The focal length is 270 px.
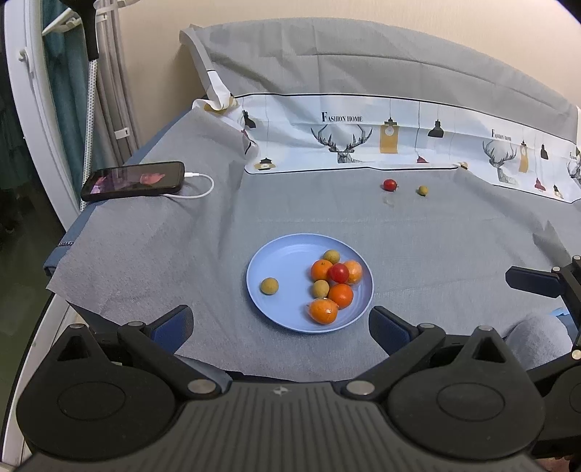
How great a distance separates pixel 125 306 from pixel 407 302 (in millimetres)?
400

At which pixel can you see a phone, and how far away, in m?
(134, 180), 0.342 m

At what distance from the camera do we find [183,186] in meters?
0.38

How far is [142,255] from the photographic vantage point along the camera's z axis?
27.7 centimetres

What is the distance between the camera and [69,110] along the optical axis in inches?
23.52

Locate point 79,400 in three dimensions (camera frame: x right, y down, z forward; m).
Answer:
(-0.049, 0.038, 0.043)

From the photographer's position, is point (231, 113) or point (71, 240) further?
point (231, 113)

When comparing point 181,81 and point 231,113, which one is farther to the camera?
point 181,81

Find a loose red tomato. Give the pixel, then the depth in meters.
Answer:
(389, 184), 0.625 meters

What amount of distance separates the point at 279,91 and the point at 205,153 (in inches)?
13.82

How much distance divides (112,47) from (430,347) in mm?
1131

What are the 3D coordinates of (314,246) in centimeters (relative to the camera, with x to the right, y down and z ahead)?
(5.5, 0.6, 47.7)

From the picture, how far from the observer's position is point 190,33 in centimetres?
57.5

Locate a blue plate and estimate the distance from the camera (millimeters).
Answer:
[287,254], 465 millimeters

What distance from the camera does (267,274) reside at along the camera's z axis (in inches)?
16.96

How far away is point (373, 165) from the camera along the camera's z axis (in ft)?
2.36

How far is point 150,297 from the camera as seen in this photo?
0.26 m

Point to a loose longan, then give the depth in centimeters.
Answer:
(422, 190), 61.9 centimeters

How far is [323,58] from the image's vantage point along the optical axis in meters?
0.63

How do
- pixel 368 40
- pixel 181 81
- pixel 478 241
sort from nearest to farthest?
pixel 478 241
pixel 368 40
pixel 181 81

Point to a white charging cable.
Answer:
(212, 184)

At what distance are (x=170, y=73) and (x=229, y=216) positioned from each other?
0.71 m
